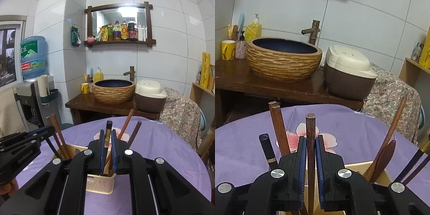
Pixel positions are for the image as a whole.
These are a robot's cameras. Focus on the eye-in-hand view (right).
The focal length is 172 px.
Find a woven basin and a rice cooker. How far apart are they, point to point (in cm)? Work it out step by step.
Woven basin: at (283, 60), depth ≈ 67.8 cm
Rice cooker: at (349, 72), depth ≈ 66.2 cm
Difference across the image ≈ 26.5 cm
Depth difference = 67.8 - 66.2 = 1.6 cm
Distance = √(difference across the image² + depth difference²) = √(26.5² + 1.6²) = 26.5 cm
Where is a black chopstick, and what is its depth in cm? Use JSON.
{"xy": [267, 149], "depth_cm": 11.9}
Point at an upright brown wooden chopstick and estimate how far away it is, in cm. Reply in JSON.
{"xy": [310, 127], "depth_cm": 12.2}
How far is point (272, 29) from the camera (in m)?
1.01
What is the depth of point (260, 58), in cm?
68.9
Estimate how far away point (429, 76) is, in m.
1.09
